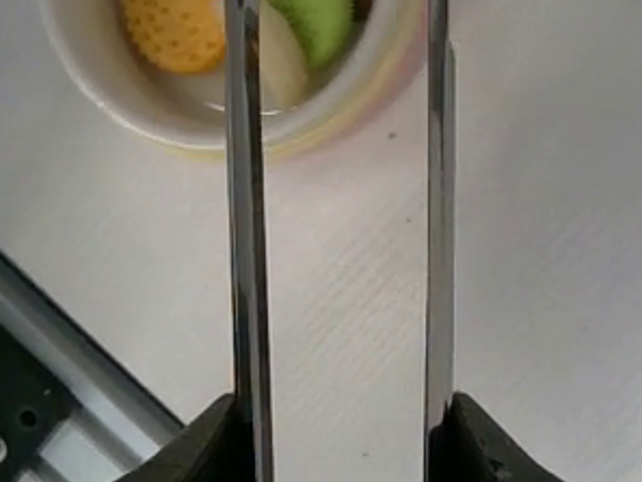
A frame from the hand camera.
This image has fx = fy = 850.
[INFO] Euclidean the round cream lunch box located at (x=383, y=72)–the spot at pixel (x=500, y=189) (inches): 2.6
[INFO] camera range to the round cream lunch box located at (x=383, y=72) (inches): 9.7
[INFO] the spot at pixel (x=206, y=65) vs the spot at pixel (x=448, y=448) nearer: spot at pixel (x=448, y=448)
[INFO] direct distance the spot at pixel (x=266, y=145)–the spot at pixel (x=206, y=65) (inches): 1.8
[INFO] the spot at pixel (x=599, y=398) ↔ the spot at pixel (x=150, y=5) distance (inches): 7.8
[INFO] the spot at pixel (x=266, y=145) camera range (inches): 9.7
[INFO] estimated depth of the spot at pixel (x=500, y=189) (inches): 11.2
